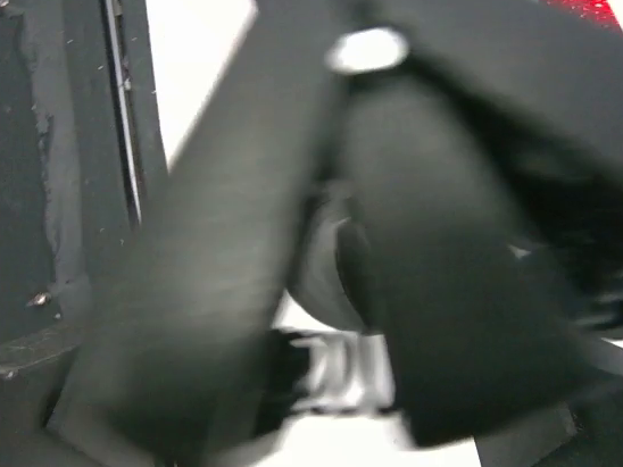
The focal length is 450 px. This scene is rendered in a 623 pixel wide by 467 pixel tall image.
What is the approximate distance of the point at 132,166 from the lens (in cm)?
35.8

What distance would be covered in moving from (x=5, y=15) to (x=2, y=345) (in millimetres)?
266

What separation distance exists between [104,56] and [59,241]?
15.3 centimetres

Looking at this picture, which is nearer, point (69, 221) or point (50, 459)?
point (50, 459)

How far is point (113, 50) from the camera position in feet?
1.195

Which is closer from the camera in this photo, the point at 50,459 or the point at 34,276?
the point at 50,459

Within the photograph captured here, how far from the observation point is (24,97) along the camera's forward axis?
14.30 inches

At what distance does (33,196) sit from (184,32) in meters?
0.177

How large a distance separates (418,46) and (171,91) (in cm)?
32.8

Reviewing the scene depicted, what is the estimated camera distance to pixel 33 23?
1.200 ft

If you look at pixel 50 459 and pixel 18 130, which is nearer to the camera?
pixel 50 459

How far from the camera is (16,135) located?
362mm

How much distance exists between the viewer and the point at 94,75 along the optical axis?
1.186 ft

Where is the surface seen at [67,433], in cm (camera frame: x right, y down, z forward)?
(-4.3, 3.5, 8.0)

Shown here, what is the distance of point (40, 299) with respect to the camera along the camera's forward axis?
1.156ft

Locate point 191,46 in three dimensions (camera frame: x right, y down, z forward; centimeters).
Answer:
(-9.5, -15.0, 35.6)

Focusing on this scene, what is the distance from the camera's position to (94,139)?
0.358 m

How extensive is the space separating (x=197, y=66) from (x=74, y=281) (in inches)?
7.62

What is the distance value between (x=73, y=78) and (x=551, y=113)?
392 mm

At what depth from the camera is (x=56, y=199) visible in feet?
1.169

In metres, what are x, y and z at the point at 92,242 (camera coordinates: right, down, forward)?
(-0.170, 0.007, 0.353)
